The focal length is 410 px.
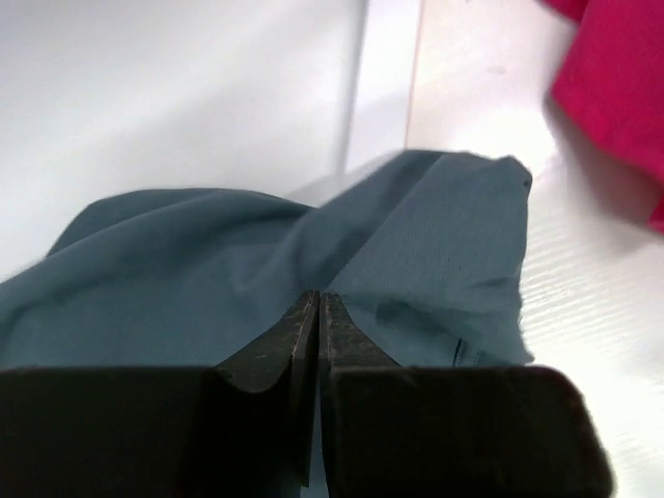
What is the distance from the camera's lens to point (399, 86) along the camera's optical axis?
208mm

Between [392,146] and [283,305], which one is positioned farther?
[392,146]

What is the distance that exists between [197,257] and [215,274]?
1.4cm

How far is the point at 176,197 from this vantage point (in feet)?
0.714

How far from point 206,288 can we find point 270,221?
45mm

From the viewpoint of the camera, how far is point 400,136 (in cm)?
20.5

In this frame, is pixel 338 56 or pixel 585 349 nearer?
pixel 585 349

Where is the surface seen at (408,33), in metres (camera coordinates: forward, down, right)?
(0.210, -0.115, 0.038)

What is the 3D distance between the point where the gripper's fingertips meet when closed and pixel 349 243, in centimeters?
3.9

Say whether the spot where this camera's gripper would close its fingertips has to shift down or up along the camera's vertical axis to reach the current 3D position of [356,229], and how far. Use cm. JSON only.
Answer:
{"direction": "up", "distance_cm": 2.7}

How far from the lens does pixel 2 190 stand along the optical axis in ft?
0.816

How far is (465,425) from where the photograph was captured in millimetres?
31

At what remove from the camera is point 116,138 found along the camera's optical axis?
24.4cm

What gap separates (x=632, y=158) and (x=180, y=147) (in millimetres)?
231

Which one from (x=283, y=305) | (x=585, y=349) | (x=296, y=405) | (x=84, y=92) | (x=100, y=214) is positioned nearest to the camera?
(x=296, y=405)

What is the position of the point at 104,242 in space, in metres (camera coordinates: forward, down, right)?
(0.190, -0.006, -0.109)

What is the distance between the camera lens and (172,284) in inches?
7.68

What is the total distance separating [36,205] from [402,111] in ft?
0.732

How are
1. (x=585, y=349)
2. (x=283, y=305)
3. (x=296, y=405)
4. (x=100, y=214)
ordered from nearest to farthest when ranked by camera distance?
(x=296, y=405), (x=283, y=305), (x=585, y=349), (x=100, y=214)

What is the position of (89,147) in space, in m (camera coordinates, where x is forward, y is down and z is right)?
(0.245, -0.065, -0.150)

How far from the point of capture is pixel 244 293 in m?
0.182

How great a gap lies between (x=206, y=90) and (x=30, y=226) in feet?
0.442

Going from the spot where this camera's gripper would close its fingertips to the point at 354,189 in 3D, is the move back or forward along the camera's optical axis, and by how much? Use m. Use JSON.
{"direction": "forward", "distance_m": 0.046}

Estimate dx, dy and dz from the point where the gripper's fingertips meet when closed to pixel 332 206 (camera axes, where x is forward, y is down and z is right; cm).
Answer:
(4.1, -3.9, 0.5)

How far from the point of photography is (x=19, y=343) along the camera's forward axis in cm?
18.4

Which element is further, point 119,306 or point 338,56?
point 338,56

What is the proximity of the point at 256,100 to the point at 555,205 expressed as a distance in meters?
0.175
